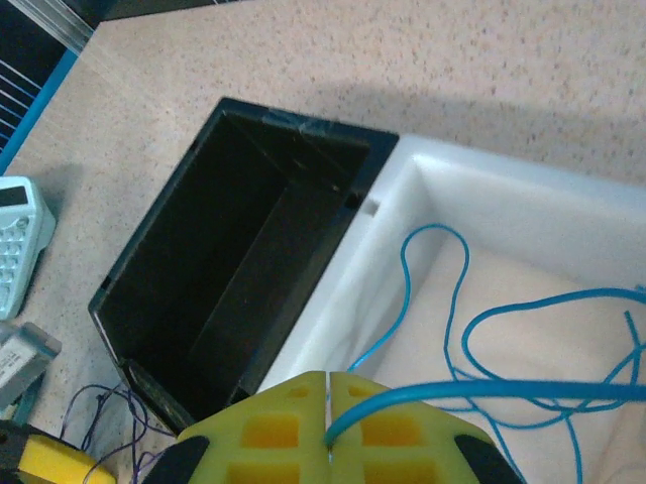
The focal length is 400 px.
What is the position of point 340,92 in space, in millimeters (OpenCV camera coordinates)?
(12, -118, 301)

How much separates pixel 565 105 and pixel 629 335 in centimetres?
12.8

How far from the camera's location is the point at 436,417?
69 mm

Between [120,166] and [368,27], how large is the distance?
276 mm

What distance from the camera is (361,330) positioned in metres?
0.18

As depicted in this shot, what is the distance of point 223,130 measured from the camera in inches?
8.88

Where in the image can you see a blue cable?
[485,391]

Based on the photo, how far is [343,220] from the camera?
159mm

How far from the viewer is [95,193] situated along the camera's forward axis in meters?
0.40

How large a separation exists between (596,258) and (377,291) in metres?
0.09

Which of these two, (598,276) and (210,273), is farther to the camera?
(210,273)

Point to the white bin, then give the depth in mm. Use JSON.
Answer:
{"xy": [404, 217], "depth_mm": 164}

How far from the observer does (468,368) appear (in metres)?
0.19

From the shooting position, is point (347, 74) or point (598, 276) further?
point (347, 74)

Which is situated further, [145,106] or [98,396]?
[145,106]

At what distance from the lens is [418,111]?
0.861 feet

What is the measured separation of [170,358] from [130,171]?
22.0 centimetres

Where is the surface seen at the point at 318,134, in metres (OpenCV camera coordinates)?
(-0.003, -0.052, 0.183)

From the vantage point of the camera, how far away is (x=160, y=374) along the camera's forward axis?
9.04 inches
